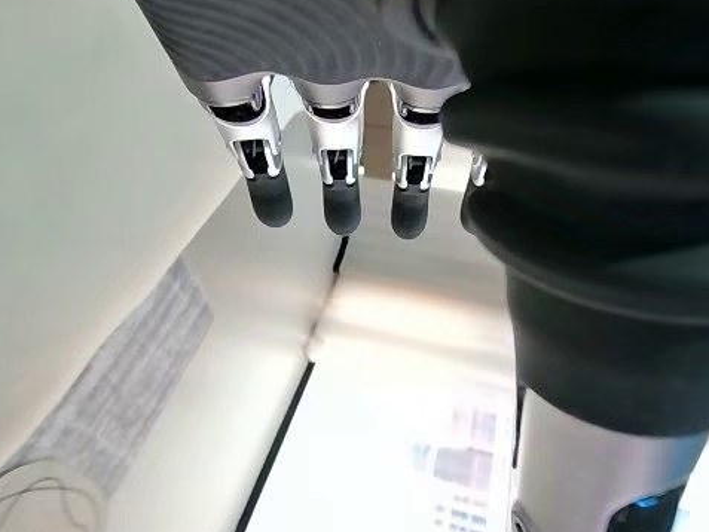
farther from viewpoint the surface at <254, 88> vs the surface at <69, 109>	surface at <69, 109>
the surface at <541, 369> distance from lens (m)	0.06
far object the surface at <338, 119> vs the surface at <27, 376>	surface at <27, 376>
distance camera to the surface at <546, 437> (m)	0.06
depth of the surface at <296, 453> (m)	2.16
